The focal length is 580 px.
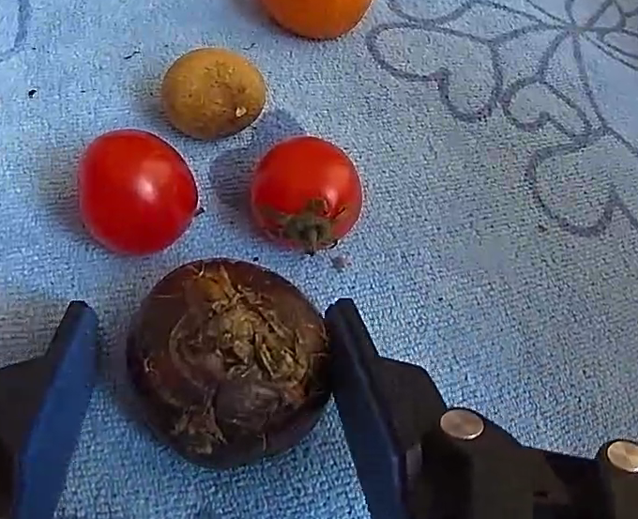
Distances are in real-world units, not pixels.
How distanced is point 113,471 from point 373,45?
15.8cm

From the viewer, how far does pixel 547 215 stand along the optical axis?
0.547ft

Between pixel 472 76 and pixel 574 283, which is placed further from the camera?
pixel 472 76

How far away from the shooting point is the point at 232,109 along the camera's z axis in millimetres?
146

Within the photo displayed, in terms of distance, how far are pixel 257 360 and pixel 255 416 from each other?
10 millimetres

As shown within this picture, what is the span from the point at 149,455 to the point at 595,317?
0.121 meters

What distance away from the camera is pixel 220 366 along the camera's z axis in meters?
0.104

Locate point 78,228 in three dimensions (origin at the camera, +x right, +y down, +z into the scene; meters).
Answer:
(-0.059, -0.007, 0.134)

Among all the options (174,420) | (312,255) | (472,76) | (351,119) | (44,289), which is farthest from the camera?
(472,76)

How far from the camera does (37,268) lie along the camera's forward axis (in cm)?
12.7

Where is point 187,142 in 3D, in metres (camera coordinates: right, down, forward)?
(-0.036, -0.032, 0.155)

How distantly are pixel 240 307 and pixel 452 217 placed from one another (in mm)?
78

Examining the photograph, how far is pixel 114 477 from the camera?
0.355 ft

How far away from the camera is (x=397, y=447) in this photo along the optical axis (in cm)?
8.2

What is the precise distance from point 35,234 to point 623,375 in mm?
161

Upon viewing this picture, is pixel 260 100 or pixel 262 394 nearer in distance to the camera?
pixel 262 394

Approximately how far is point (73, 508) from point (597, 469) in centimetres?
9.6

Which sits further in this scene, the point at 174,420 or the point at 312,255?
the point at 312,255

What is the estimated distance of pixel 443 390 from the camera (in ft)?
0.436

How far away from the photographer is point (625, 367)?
14.5 centimetres

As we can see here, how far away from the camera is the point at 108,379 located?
11.8cm

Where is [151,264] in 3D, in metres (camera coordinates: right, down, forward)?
(-0.040, 0.002, 0.134)

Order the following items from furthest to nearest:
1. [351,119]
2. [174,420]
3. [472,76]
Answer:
[472,76], [351,119], [174,420]
